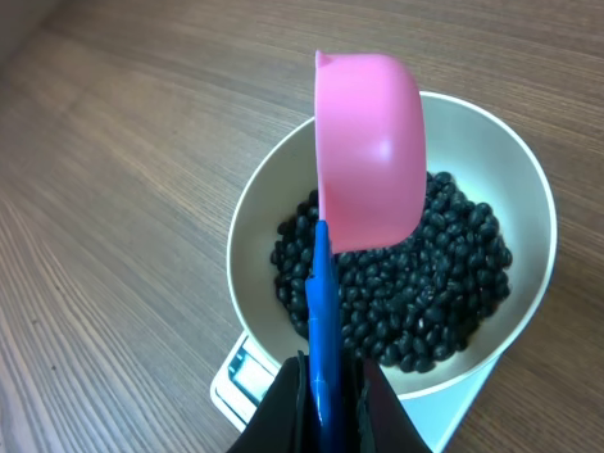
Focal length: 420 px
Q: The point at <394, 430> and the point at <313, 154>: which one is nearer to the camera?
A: The point at <394, 430>.
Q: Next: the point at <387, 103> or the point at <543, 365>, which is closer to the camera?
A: The point at <387, 103>.
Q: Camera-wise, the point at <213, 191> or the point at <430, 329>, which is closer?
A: The point at <430, 329>.
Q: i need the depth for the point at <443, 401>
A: About 233 mm.
